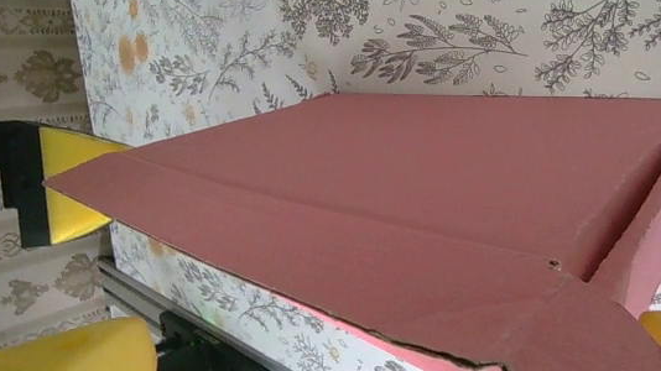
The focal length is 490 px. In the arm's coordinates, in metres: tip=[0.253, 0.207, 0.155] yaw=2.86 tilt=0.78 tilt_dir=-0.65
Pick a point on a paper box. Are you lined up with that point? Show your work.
Paper box: at (480, 234)
Spot straight below the gripper: (626, 189)
Error right in the picture ~ 0.007 m (measured in the arm's xy plane; from this camera angle, the point appears left of the landing spot)
Error up in the picture ~ 0.018 m (measured in the arm's xy plane; from this camera angle, the point appears below the landing spot)
Picture right, in the arm's axes = (cos(yaw), sin(yaw)) = (cos(2.86), sin(2.86)) = (-0.961, 0.278)
Picture up, in the arm's axes = (-sin(yaw), cos(yaw)) = (-0.278, -0.961)
Move = error right * picture right + error up * picture up = 0.007 * (-0.961, 0.278) + 0.018 * (-0.278, -0.961) = (-0.012, -0.015) m
New position = tip + move = (0.253, 0.207) + (-0.012, -0.015) = (0.241, 0.192) m
Distance to move = sqrt((-0.012)**2 + (-0.015)**2) = 0.019 m
Lined up (within 0.02 m)? 0.019 < 0.02, so yes
